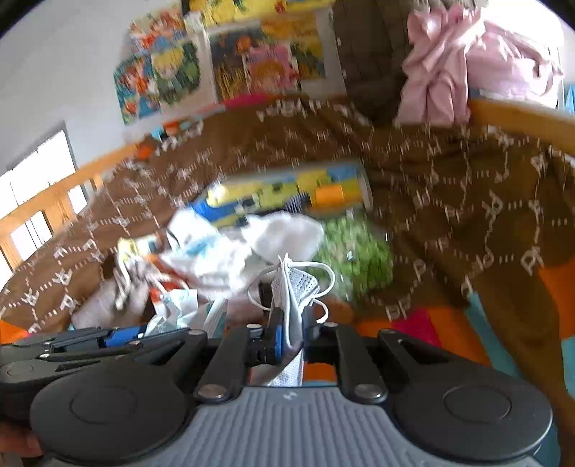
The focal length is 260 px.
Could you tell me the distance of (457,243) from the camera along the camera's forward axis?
289 millimetres

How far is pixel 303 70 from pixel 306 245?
1141 mm

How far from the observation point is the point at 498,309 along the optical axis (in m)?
0.165

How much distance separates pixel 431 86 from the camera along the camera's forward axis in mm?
453

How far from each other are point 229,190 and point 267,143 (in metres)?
0.189

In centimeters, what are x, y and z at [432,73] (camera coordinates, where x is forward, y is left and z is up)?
(43.6, -31.5, 39.2)

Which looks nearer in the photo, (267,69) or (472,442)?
(472,442)

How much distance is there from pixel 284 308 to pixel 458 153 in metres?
0.391

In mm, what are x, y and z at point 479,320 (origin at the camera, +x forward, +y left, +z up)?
(186, -166, -63)

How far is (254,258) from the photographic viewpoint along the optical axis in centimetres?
29.3

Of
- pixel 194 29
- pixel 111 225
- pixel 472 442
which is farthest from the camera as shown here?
pixel 194 29

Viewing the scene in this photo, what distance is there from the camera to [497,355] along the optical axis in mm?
151

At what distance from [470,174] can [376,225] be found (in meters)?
0.195

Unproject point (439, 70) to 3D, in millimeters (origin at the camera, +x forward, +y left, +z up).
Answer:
(425, -330, 399)

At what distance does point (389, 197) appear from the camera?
16.70 inches

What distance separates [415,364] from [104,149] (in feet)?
5.630

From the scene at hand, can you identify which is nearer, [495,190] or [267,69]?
[495,190]

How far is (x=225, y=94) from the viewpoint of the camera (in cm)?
110.0

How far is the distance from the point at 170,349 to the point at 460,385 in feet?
0.279

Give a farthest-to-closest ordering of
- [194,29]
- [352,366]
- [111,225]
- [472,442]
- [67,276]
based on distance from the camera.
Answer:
[194,29] > [111,225] > [67,276] > [352,366] > [472,442]

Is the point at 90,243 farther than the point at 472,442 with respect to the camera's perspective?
Yes

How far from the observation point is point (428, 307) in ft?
0.759

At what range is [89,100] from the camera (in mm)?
1028
